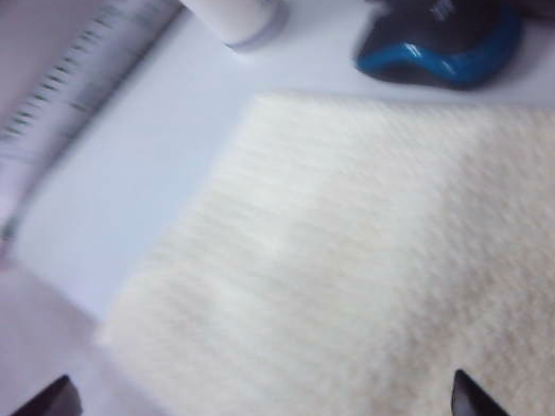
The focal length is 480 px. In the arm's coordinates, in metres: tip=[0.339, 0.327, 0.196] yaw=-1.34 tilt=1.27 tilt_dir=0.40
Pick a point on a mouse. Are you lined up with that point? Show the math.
Mouse: pixel (444, 39)
Where the gripper would land, going straight down: below the picture
Gap right in the picture ≈ 0.042 m
Gap up in the picture ≈ 0.188 m
Picture right, in the arm's axes = (cos(yaw), sin(yaw)) = (cos(-1.34), sin(-1.34)) = (0.229, -0.973)
Picture up, in the arm's axes = (-sin(yaw), cos(yaw)) = (0.973, 0.229)
Move = gap right × picture right + gap up × picture up = 0.042 × (0.229, -0.973) + 0.188 × (0.973, 0.229) = (0.193, 0.002) m
Goal = tip + move = (0.339, 0.327) + (0.193, 0.002) = (0.532, 0.329) m
Distance to move = √(0.193² + 0.002²) = 0.193 m
Lined up (within 0.02 m)? 0.193 ≥ 0.02, so no
